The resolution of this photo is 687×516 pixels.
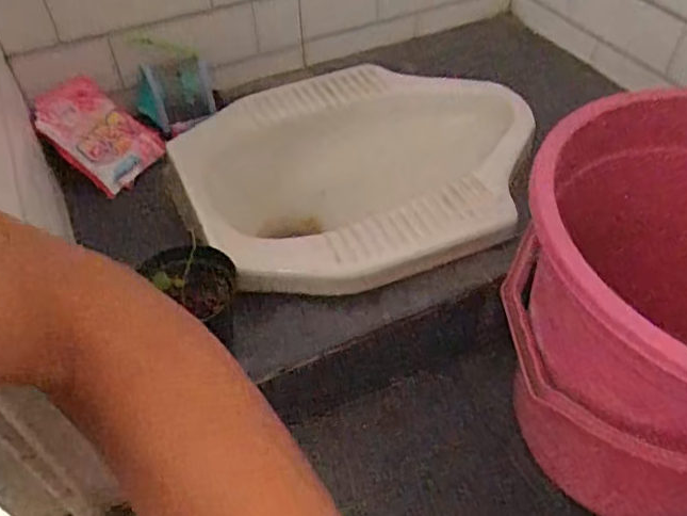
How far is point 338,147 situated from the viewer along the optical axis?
2.762ft

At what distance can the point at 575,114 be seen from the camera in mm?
547

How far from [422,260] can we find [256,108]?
12.03 inches

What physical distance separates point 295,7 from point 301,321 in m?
0.527

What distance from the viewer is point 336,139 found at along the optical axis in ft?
2.752

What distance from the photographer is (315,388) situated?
62.8 centimetres

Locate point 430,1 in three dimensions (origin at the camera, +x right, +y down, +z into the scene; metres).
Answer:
(0.141, -0.414, 1.000)

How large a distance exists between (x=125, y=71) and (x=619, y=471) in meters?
0.715

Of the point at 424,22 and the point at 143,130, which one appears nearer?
the point at 143,130

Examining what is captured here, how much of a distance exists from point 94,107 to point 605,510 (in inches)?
28.27

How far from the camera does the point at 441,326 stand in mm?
657

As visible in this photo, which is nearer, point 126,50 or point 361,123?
point 126,50

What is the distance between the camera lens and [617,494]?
577 millimetres

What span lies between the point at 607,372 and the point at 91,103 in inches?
25.39

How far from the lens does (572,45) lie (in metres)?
1.090

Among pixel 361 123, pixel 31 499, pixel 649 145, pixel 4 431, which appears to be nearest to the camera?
pixel 4 431

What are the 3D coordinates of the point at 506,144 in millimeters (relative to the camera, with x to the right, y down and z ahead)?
(203, -141, 768)

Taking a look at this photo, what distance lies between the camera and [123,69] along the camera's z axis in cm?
78.2

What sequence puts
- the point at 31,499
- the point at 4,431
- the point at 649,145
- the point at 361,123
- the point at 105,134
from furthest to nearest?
the point at 361,123 → the point at 105,134 → the point at 649,145 → the point at 31,499 → the point at 4,431

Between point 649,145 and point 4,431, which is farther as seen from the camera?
point 649,145

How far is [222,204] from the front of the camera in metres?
0.878

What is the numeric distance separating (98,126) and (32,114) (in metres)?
0.073

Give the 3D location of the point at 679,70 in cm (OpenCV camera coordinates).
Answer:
(45.2, -25.2, 83.0)
